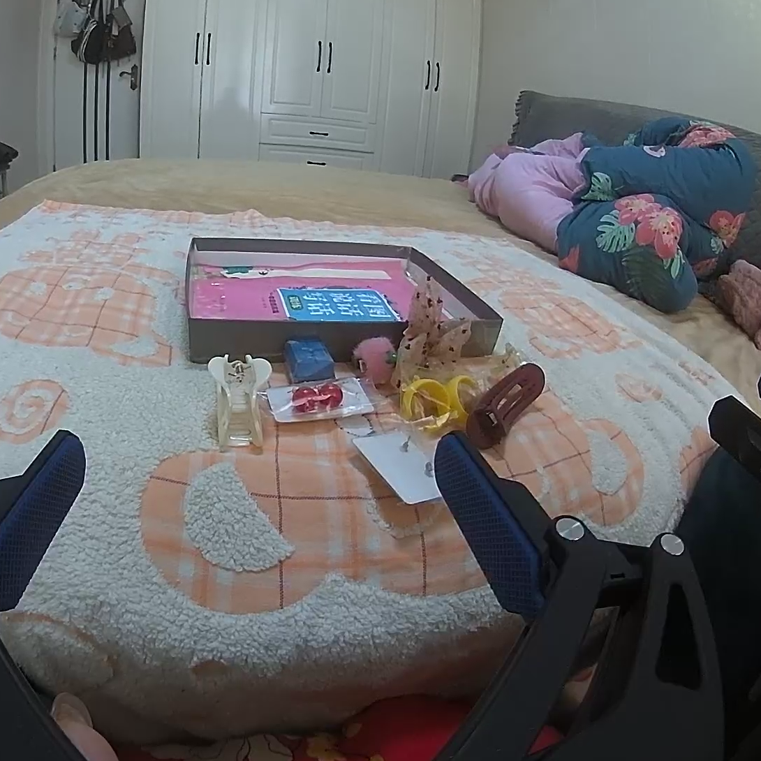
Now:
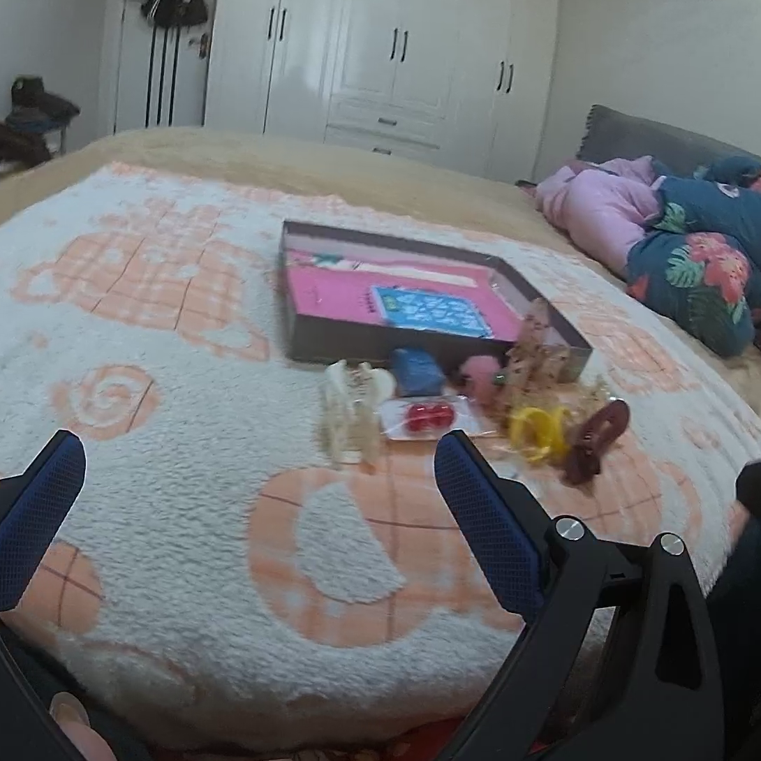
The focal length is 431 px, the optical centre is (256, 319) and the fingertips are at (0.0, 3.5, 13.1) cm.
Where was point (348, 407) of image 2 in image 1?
[229, 395]
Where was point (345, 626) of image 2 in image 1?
[237, 593]
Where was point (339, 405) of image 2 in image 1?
[219, 393]
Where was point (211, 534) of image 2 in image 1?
[109, 513]
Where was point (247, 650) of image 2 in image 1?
[144, 616]
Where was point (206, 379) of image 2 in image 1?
[110, 384]
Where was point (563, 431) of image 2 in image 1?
[462, 399]
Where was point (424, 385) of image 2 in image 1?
[315, 371]
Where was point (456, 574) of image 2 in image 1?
[346, 542]
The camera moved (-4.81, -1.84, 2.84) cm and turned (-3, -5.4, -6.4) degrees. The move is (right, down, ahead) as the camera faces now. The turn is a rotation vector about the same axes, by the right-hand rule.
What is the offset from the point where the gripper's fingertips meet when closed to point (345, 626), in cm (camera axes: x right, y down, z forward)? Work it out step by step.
In image 1: (237, 593)
Lens distortion: too large to triangulate
Depth: about 15.7 cm
Right of the camera: about 4.1 cm
Down from the camera: about 14.1 cm
From the fingertips = (right, down, depth) - fingertips = (4.1, 14.1, 15.7) - (0.0, 3.5, 13.1) = (4.1, 10.6, 2.6) cm
Between the fingers? no
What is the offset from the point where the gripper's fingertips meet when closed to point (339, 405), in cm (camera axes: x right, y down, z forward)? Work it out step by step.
In image 1: (219, 393)
Lens distortion: small
Without the rotation = (219, 393) rotated by (3, 5.4, 6.4) degrees = (253, 367)
Disparity in x = 253 - 339 = -86 px
Pixels from centre = 253 - 256 = -3 px
Depth = (focal length * move right - pixels from centre * move ahead) / disparity = (431 * (-4.81) - (-3) * 2.84) / (-86) = (-2073.11 - (-8.52)) / (-86) = -2064.59 / (-86) = 24.0 cm
Right of the camera: about 4.8 cm
Down from the camera: about 5.0 cm
From the fingertips = (right, down, depth) - fingertips = (4.8, 5.0, 24.0) - (0.0, 3.5, 13.1) = (4.8, 1.5, 10.9) cm
Between the fingers? no
